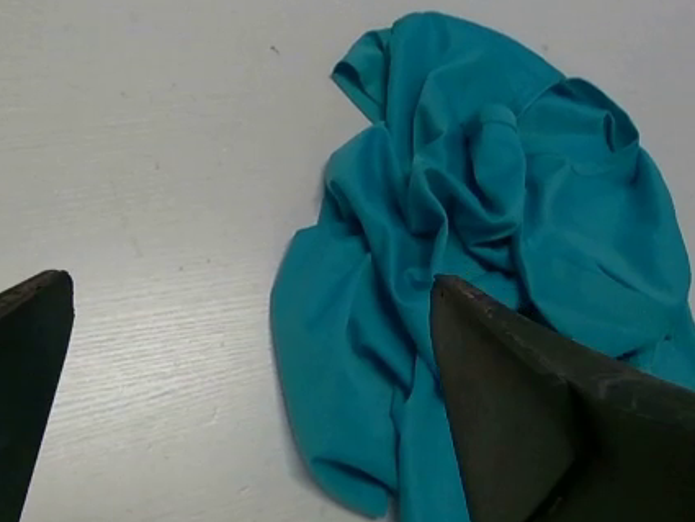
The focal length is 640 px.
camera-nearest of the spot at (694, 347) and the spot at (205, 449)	The spot at (205, 449).
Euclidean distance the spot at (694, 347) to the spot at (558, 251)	15.2 cm.
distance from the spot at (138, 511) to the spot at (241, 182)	21.5 cm.
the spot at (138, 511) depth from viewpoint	34.8 cm.
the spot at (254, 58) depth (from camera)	47.7 cm.
